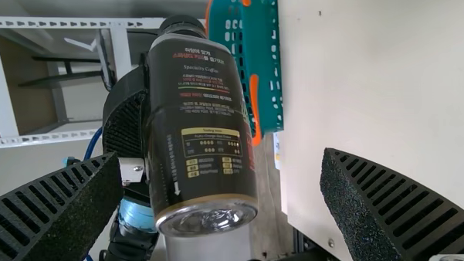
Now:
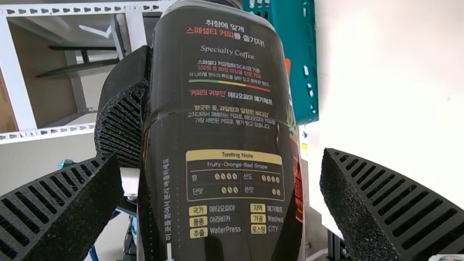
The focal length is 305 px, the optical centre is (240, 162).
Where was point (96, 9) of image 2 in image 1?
[82, 24]
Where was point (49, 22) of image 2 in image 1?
[34, 33]
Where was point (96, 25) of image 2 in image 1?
[80, 38]
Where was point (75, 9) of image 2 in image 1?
[61, 23]
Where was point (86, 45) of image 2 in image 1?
[70, 56]
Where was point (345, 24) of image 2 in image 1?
[303, 47]
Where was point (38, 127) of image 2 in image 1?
[20, 134]
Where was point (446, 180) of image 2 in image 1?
hidden
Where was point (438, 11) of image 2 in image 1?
[367, 41]
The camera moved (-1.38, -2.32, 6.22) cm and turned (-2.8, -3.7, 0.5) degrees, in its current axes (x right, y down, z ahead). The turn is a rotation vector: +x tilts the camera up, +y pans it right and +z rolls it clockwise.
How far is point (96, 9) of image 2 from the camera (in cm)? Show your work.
Match in image 1: (82, 24)
Lens distortion: small
With the camera's turn undone = (82, 24) rotated by (2.8, 3.7, -0.5) degrees = (102, 12)
Disparity in x = 102 − 96 = 6 px, too small to triangulate
Depth ≈ 95.2 cm
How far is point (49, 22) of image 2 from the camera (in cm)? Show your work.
Match in image 1: (34, 33)
Lens distortion: small
With the camera's turn undone = (34, 33) rotated by (2.8, 3.7, -0.5) degrees = (56, 22)
Disparity in x = 56 − 49 = 7 px, too small to triangulate
Depth ≈ 98.3 cm
